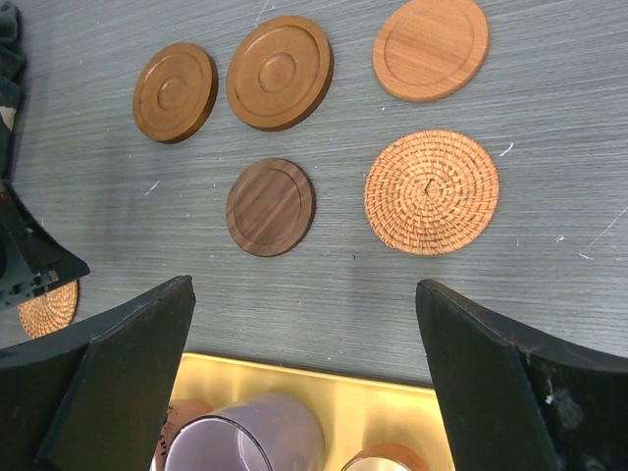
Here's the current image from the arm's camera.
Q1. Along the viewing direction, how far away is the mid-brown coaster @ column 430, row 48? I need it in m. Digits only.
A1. 0.303

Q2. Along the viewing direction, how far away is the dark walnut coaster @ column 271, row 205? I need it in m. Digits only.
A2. 0.346

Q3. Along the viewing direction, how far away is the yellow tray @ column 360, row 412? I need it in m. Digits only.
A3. 0.292

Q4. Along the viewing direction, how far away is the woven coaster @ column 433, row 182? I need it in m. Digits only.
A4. 0.290

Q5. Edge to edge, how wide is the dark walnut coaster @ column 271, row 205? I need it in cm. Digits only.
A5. 8.9

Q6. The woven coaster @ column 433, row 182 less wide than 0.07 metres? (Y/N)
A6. N

